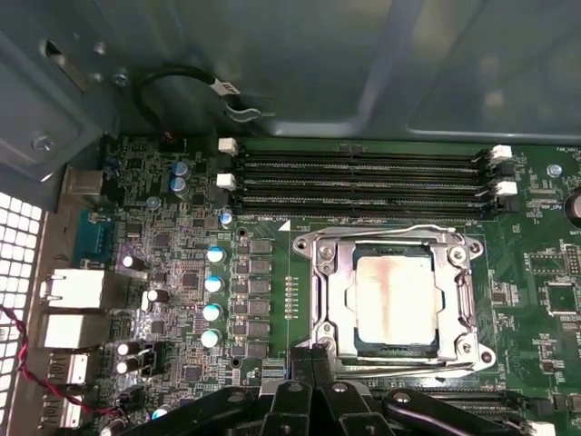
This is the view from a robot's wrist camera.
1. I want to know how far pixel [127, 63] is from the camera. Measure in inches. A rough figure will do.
~6 in
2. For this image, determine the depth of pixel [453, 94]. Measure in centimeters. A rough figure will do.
~17 cm
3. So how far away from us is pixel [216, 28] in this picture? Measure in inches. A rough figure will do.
~5 in
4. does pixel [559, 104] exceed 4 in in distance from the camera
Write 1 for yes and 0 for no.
1
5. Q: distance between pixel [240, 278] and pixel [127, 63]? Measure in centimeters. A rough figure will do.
~11 cm
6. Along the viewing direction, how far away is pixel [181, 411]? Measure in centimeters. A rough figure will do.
~10 cm
